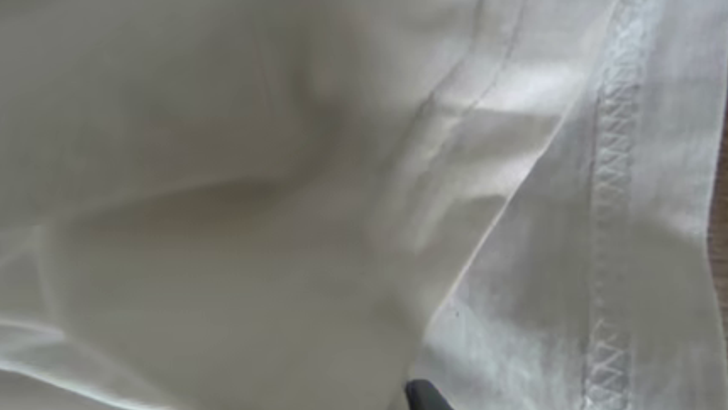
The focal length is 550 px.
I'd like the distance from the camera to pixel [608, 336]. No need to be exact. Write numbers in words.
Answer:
Ten centimetres
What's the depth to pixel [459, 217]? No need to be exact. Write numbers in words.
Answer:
Nine centimetres
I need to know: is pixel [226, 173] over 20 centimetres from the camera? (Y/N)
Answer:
N
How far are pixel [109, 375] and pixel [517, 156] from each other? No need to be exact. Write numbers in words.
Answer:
Eight centimetres
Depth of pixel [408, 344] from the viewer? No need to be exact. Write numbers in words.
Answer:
Ten centimetres
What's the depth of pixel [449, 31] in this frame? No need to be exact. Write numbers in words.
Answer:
Eight centimetres
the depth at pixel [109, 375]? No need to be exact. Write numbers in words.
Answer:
Ten centimetres
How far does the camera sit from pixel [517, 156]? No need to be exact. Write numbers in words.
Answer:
Nine centimetres
